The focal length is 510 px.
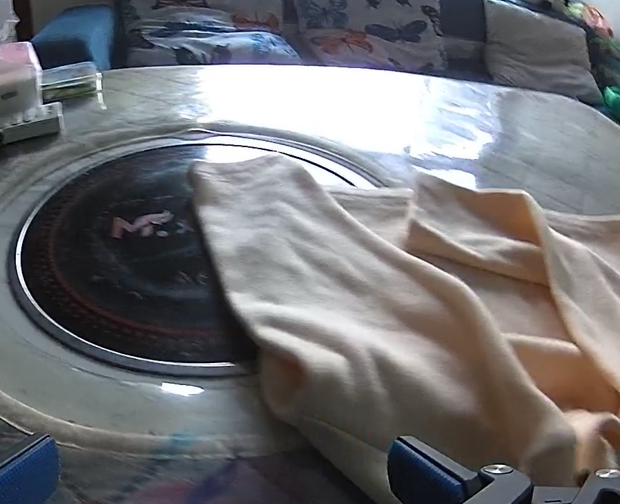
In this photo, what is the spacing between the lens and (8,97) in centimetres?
40.0

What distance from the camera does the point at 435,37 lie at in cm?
202.1

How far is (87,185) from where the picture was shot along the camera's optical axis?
34.2 cm

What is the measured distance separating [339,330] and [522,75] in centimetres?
226.4

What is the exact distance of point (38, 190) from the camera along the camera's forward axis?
33.1 centimetres

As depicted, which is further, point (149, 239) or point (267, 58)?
point (267, 58)

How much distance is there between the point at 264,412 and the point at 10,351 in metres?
0.126

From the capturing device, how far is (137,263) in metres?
0.278

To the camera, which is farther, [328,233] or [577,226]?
[577,226]

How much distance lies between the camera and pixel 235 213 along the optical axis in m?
0.315

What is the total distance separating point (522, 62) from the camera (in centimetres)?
211.8

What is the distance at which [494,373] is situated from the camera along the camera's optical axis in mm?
180

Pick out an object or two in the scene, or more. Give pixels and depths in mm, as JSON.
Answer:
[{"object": "round black hob", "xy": [119, 258], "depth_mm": 279}, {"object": "pale peach garment", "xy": [442, 300], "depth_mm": 234}]

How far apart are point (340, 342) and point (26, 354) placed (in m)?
0.146

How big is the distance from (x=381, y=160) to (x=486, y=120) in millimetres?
211

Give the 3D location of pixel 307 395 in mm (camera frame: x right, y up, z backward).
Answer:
(0, -52, -183)

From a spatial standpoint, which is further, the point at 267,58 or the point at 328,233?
the point at 267,58

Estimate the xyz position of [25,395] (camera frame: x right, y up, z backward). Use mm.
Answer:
(-123, -61, -191)
